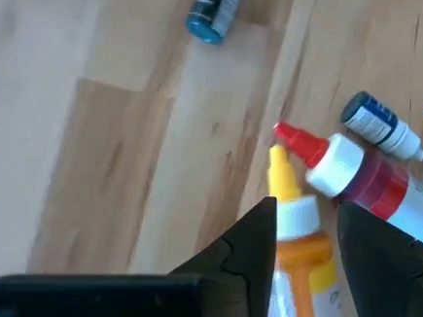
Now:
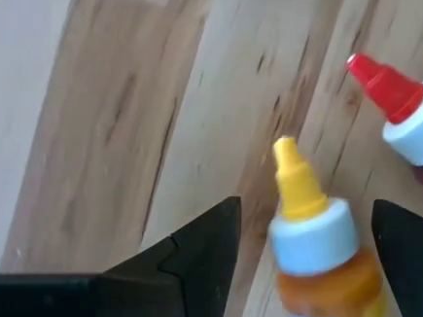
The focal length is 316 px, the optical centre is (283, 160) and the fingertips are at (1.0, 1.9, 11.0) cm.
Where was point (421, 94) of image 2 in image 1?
[325, 147]
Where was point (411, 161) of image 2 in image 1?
[325, 194]
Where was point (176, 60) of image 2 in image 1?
[153, 131]
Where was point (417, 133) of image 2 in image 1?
[325, 173]
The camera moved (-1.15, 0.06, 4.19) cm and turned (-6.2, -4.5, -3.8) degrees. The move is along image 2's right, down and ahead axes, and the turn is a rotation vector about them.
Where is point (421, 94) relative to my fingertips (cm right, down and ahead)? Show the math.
In image 1: (325, 147)
Lens distortion: small
Corrected for the turn = (325, 147) rotated by (6.2, 4.5, 3.8) degrees = (353, 116)
Parallax in x = 353 - 421 = -68 px
Pixels from centre = 353 - 283 = 70 px
Depth = (focal length * move right - pixels from centre * move ahead) / parallax = (316 * (-1.15) - 70 * 4.19) / (-68) = (-363.4 - 293.3) / (-68) = -656.7 / (-68) = 9.7 cm
Right of the camera = (x - centre x) * depth / focal length = (421 - 283) * 9.7 / 316 = 4.2 cm
Down from the camera = (y - centre y) * depth / focal length = (94 - 160) * 9.7 / 316 = -2.0 cm
Offset = (right, down, depth) - fingertips = (4.2, -2.0, 9.7) - (1.0, 1.9, 11.0) = (3.2, -3.9, -1.3) cm
Between the fingers? no
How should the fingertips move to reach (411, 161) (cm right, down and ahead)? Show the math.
In image 1: (325, 194)
Lens distortion: small
Corrected for the turn = (325, 194) rotated by (6.2, 4.5, 3.8) degrees = (349, 163)
Parallax in x = 349 - 411 = -62 px
Pixels from centre = 349 - 283 = 66 px
Depth = (focal length * move right - pixels from centre * move ahead) / parallax = (316 * (-1.15) - 66 * 4.19) / (-62) = (-363.4 - 276.54) / (-62) = -639.94 / (-62) = 10.3 cm
Right of the camera = (x - centre x) * depth / focal length = (411 - 283) * 10.3 / 316 = 4.2 cm
Down from the camera = (y - centre y) * depth / focal length = (161 - 160) * 10.3 / 316 = 0.0 cm
Offset = (right, down, depth) - fingertips = (4.2, 0.0, 10.3) - (1.0, 1.9, 11.0) = (3.2, -1.9, -0.7) cm
Between the fingers? no
